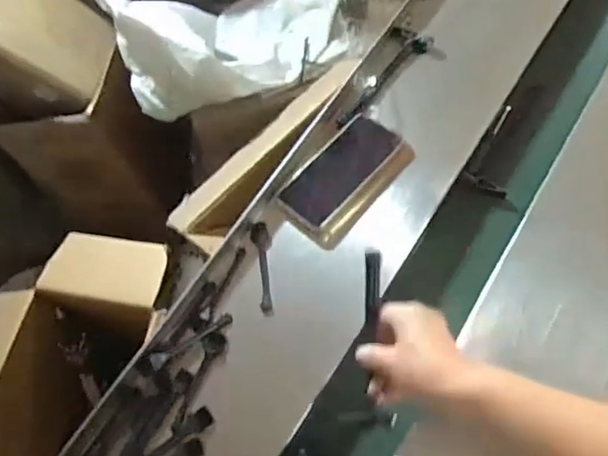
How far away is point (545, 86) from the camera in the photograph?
0.705 m

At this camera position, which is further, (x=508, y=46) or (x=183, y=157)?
(x=183, y=157)

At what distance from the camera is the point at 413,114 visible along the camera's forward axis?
28.32 inches

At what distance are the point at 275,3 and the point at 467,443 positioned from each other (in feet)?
3.547

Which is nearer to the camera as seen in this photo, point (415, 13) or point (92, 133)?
point (415, 13)

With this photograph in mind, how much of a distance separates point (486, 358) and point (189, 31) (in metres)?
0.867

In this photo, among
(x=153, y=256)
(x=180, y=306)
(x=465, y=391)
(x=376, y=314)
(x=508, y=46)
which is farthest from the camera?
(x=153, y=256)

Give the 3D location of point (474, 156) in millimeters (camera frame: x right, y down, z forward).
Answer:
(208, -87, 691)

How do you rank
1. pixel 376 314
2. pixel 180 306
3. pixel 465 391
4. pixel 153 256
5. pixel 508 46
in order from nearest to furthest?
pixel 465 391 → pixel 376 314 → pixel 180 306 → pixel 508 46 → pixel 153 256

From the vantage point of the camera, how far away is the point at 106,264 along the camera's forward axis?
3.775 ft

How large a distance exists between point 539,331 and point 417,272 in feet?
0.448

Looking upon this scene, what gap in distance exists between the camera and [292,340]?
629 mm

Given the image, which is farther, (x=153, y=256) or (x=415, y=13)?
(x=153, y=256)

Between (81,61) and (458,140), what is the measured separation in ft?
3.032

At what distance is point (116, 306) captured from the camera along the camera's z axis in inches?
45.31

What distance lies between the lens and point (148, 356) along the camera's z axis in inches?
24.32

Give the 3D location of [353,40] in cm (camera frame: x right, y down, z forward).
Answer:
(11.1, -41.5, 126.2)

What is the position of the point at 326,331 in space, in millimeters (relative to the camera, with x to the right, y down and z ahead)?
(25, 116, 635)

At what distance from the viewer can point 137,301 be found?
118.1cm

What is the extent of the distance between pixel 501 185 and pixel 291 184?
252mm

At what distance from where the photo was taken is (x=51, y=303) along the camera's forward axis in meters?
1.063

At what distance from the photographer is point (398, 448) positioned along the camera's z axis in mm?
547

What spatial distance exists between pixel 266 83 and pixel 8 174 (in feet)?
2.934
